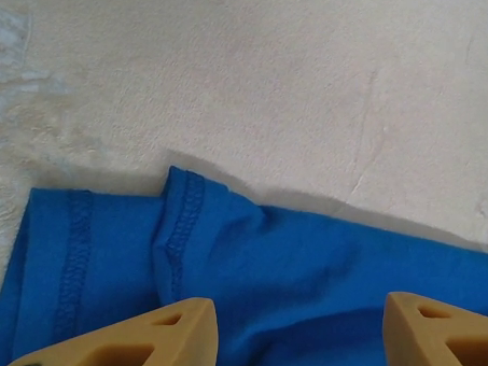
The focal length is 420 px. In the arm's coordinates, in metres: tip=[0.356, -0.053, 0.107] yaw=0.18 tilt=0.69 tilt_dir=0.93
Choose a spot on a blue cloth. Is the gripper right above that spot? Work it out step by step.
Blue cloth: pixel (298, 283)
Going straight down, the gripper lands at: (190, 246)
Offset right in the image ≈ 0.052 m
Offset up in the image ≈ -0.023 m
Image right, in the arm's axes = (cos(yaw), sin(yaw)) = (cos(0.18), sin(0.18)) = (0.984, 0.179)
Image up, in the arm's axes = (-sin(yaw), cos(yaw)) = (-0.179, 0.984)
Move = offset right × image right + offset up × image up = 0.052 × (0.984, 0.179) + (-0.023) × (-0.179, 0.984) = (0.055, -0.013) m
Target = tip + move = (0.356, -0.053) + (0.055, -0.013) = (0.411, -0.066) m
Length of the move = √(0.055² + (-0.013)²) = 0.057 m
Lined up (within 0.02 m)? 0.057 ≥ 0.02, so no
